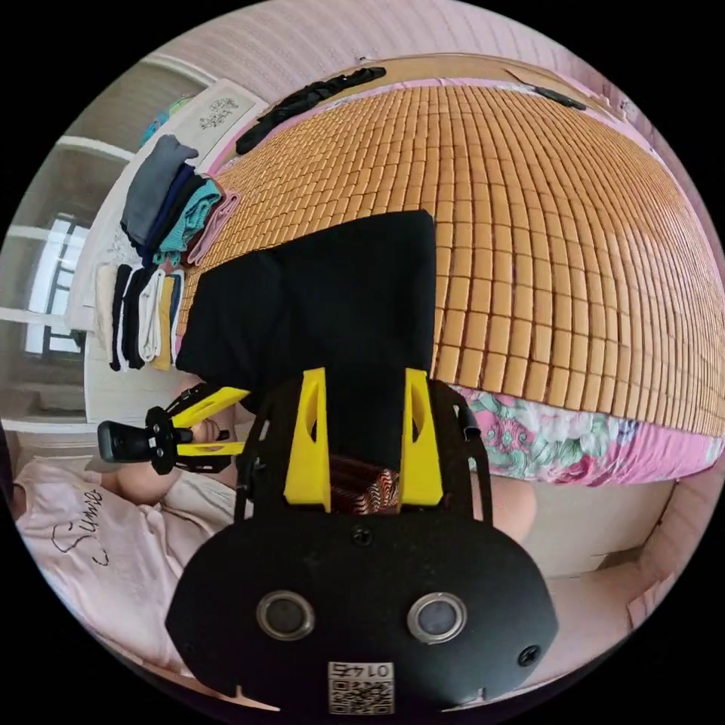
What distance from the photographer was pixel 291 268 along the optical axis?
10.75 inches

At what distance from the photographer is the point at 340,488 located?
1.610 ft

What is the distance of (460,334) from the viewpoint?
20.0 centimetres

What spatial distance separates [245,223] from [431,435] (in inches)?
22.67

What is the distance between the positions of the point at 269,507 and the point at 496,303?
0.785 ft

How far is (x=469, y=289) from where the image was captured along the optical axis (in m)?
0.198

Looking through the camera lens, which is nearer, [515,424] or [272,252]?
[515,424]

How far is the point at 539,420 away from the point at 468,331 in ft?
0.393

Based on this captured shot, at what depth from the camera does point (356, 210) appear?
26.5 centimetres

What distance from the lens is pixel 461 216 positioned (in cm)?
20.0

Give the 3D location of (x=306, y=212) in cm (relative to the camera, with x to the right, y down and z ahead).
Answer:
(-9.6, -27.8, 30.7)

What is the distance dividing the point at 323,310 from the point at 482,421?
8.58 inches

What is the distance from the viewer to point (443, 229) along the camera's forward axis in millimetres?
209

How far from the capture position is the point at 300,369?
0.861 feet

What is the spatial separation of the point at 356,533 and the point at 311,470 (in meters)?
0.028

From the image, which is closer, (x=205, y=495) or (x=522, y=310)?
(x=522, y=310)

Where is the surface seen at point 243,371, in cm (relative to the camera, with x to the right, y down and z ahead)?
(-18.2, 0.3, 29.9)

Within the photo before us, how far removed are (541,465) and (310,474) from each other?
24.5cm

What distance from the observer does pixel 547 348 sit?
0.536 feet

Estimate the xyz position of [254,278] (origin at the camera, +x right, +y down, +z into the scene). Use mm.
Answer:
(-161, -138, 279)

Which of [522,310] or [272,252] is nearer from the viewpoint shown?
[522,310]
